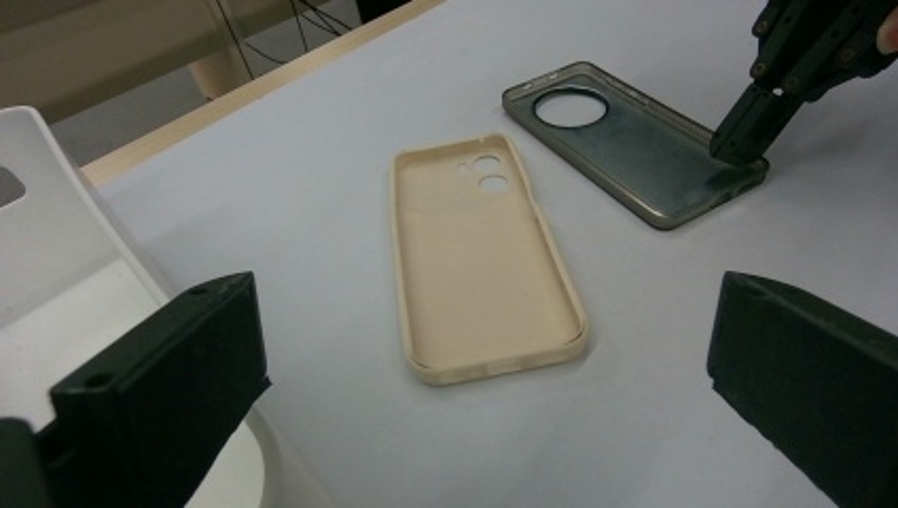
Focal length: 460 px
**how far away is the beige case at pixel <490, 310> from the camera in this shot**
approx. 22.2 centimetres

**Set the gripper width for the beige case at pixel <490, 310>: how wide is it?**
approx. 8.4 centimetres

